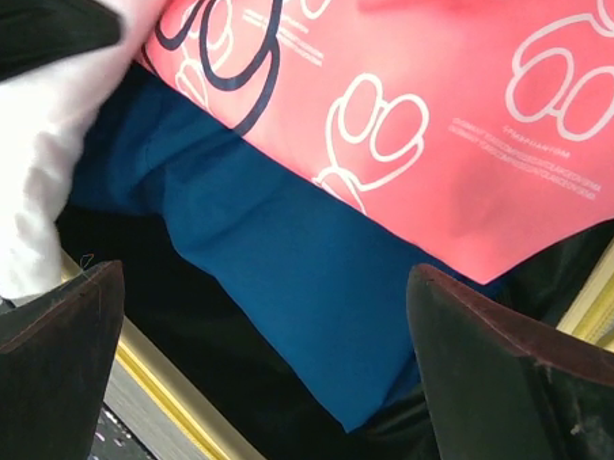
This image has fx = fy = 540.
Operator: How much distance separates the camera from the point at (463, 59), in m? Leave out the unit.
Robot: 0.174
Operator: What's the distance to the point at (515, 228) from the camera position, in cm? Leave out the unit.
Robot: 17.3
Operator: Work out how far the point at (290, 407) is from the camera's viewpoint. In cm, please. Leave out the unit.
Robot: 32.0
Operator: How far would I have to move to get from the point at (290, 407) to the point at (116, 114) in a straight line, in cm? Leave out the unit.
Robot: 20.6
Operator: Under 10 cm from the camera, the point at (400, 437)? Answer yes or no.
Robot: No
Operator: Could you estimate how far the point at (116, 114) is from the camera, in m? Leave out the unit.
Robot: 0.317
